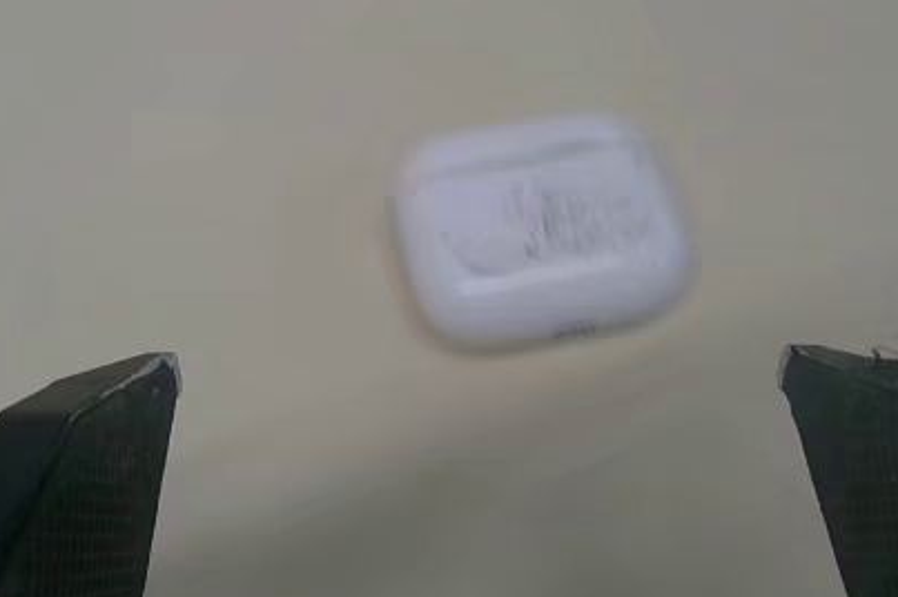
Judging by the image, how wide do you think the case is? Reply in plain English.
I'd say 2.1 inches.
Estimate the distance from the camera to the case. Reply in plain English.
The case sits about 6.5 inches away.
